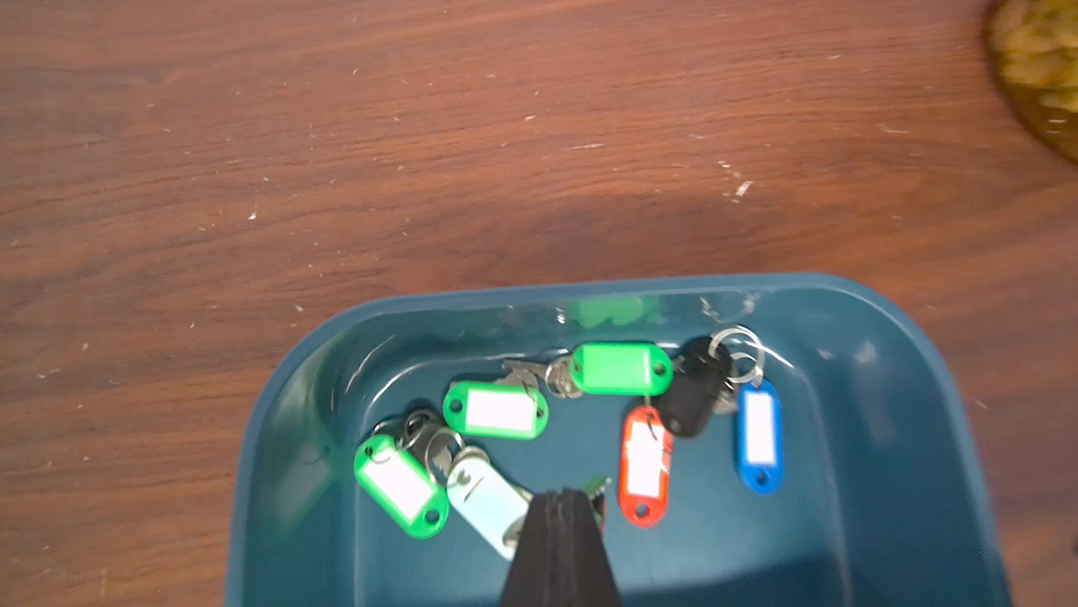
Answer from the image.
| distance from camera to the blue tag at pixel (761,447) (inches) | 7.8 |
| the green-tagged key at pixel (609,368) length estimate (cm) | 4.9 |
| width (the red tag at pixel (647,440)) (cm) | 2.2 |
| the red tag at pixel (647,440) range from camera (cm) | 19.7 |
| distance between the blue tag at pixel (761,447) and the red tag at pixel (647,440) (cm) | 5.3 |
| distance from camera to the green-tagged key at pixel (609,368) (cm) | 19.9 |
